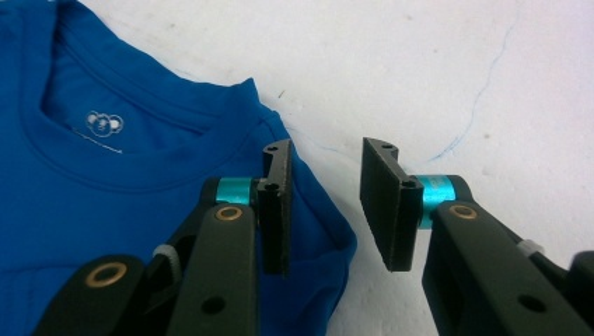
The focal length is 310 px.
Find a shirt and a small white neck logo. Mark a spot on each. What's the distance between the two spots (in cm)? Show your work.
Shirt: pixel (140, 182), depth ≈ 12.0 cm
Small white neck logo: pixel (104, 123), depth ≈ 13.1 cm
Gap across the image ≈ 3.3 cm
Depth gap = 13.1 − 12.0 = 1.1 cm
Distance = √(gap across the image² + depth gap²) = √(3.3² + 1.1²) = 3.5 cm
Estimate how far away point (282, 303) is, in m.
0.092
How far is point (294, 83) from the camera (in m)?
0.138
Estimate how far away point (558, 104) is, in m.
0.123
